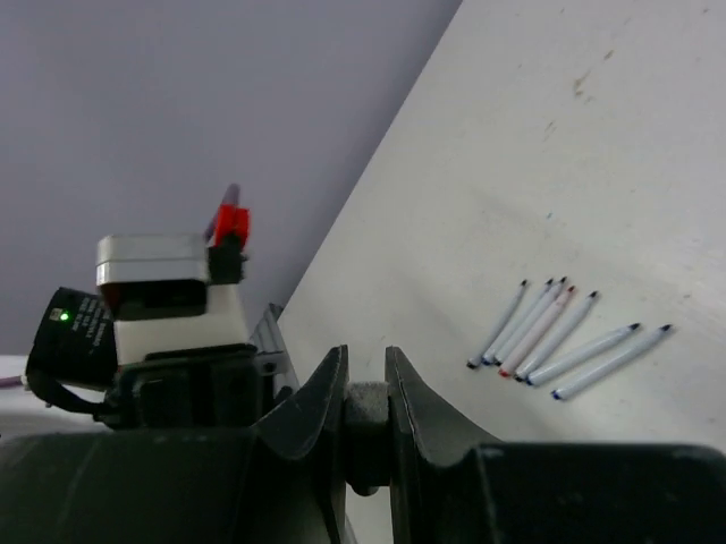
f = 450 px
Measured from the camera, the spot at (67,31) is 50.8 cm away.
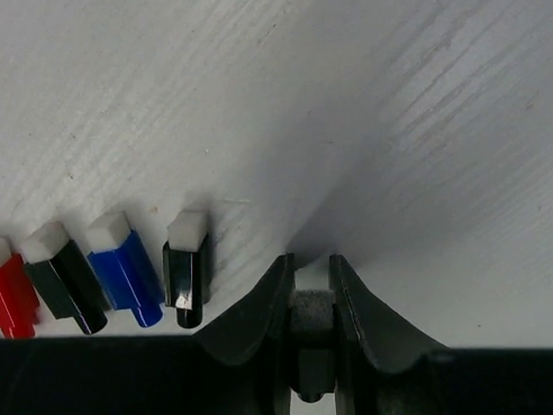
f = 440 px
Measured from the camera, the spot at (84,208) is 15.1 cm away.
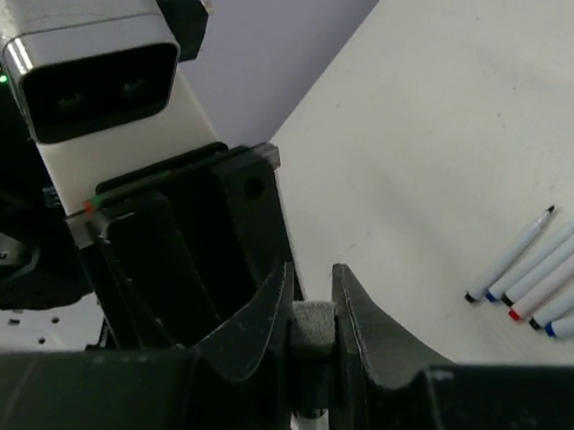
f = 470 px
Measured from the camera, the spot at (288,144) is 61.1 cm away.
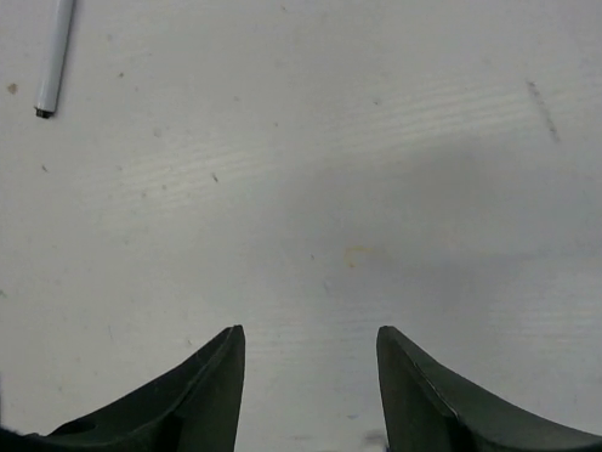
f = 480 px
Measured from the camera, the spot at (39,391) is 30.2 cm away.
